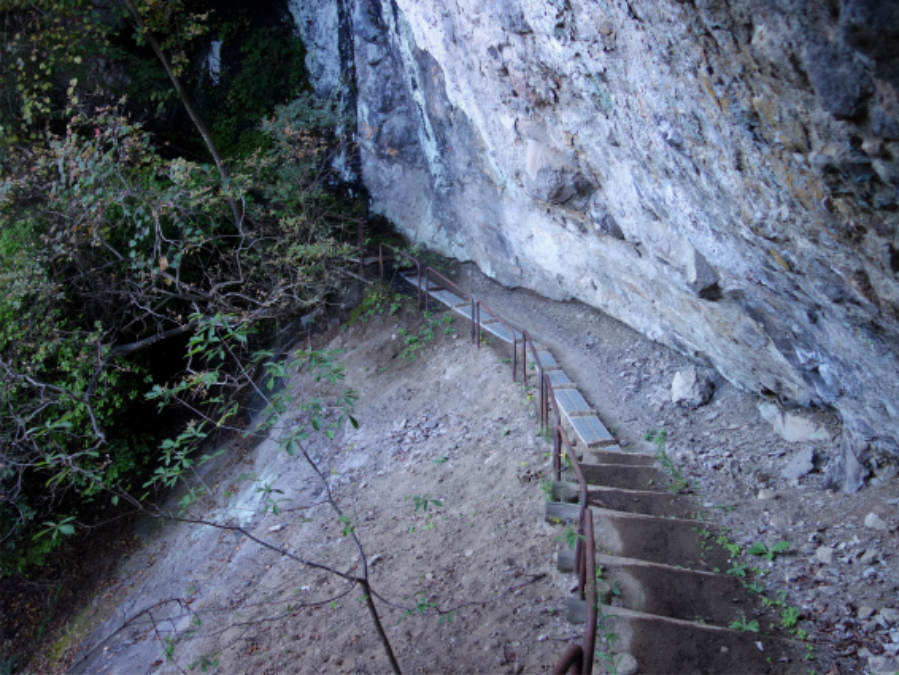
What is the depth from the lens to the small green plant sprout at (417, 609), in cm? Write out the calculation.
Opposite edges: (398, 614), (436, 606)
Physical size parallel to the image plane ≈ 31.8 cm
Size in the image = √((436 − 398)² + (614 − 606)²) = 39 px
Focal length ≈ 630 px
Distance = focal length × physical size ÷ size in the image = 630 × 31.8 ÷ 39 = 513.7 cm
